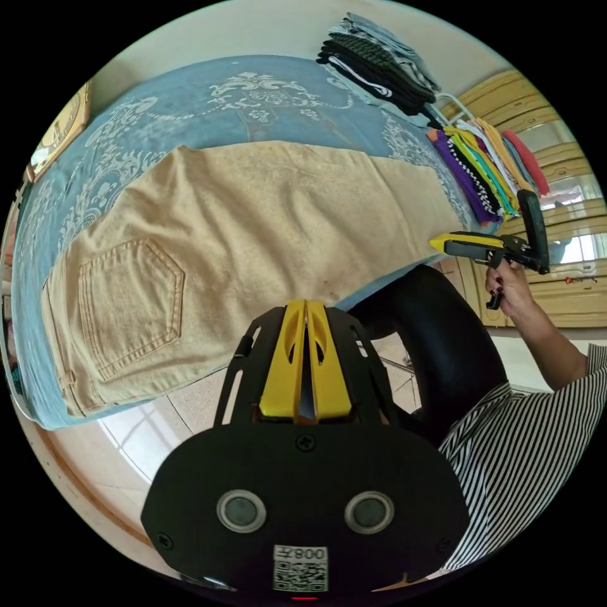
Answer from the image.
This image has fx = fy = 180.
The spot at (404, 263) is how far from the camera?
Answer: I'd say 0.338 m.
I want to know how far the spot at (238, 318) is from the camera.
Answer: That's 0.238 m.
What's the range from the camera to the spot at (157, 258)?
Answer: Roughly 0.196 m from the viewpoint.
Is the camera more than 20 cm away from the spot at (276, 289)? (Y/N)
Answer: Y
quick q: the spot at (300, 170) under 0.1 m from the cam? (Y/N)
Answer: N
